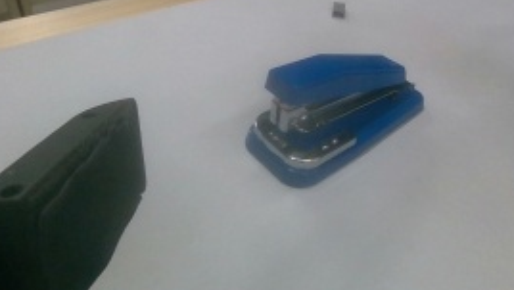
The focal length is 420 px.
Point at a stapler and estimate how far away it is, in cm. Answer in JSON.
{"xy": [344, 100], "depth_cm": 26.7}
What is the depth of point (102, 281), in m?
0.186
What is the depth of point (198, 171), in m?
0.245
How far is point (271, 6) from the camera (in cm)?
44.9
